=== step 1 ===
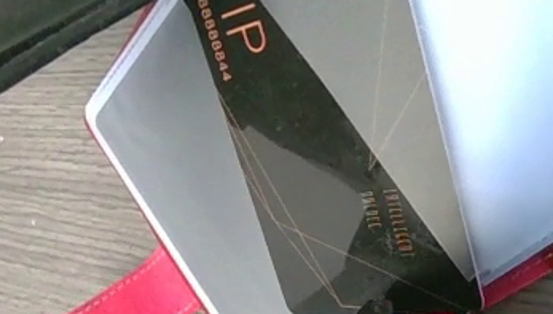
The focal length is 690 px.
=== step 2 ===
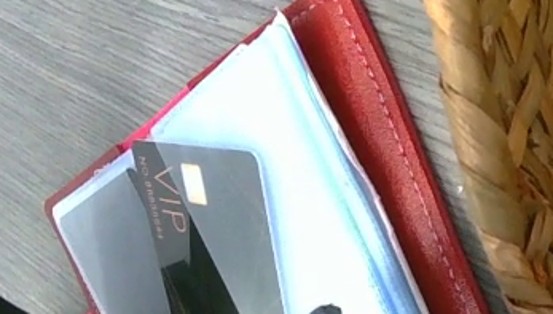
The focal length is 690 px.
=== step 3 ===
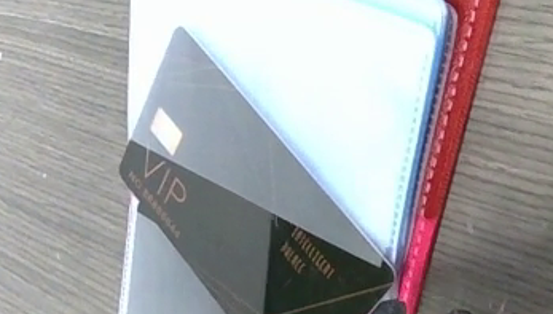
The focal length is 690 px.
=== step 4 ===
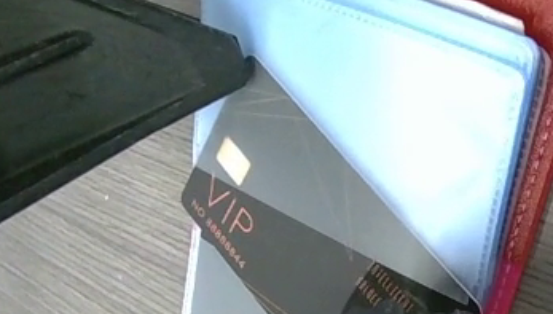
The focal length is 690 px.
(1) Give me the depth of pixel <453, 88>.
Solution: About 0.139 m
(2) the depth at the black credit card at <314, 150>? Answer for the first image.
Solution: About 0.148 m
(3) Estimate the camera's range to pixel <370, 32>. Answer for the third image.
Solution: About 0.144 m
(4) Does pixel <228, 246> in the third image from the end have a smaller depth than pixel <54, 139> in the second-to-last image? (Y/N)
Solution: Y
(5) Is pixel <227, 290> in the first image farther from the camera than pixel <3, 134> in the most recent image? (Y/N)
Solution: Y
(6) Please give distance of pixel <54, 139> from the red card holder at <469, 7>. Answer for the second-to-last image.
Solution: About 0.173 m
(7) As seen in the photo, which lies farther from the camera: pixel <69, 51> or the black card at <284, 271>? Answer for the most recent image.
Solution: The black card at <284, 271>
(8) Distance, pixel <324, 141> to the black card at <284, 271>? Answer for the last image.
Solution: About 0.039 m
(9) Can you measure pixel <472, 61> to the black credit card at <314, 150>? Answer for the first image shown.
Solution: About 0.042 m
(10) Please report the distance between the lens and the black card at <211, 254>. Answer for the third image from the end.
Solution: About 0.196 m
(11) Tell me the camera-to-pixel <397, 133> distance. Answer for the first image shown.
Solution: About 0.133 m
